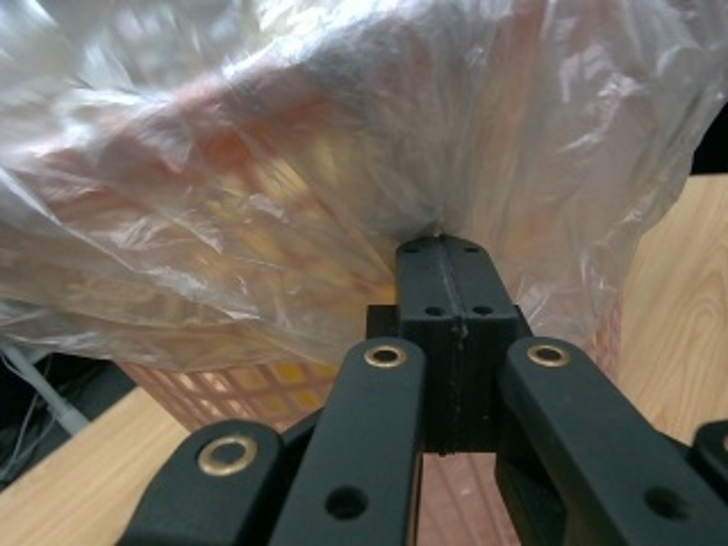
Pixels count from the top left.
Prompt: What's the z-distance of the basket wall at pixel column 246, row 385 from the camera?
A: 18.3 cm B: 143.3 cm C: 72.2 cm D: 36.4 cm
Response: A

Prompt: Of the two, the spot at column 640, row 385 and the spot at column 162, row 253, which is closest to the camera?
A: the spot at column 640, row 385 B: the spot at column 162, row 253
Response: B

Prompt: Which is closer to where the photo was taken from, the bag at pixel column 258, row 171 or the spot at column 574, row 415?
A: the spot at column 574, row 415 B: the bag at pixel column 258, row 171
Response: A

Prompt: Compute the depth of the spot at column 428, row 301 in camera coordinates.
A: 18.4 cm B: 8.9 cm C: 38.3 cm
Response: B

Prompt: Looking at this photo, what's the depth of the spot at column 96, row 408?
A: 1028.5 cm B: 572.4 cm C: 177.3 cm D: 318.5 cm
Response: C

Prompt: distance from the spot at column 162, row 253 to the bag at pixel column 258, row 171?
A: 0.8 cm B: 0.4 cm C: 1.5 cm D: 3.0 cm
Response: D

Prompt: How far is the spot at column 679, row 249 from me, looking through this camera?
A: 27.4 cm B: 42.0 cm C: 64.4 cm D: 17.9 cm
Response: B

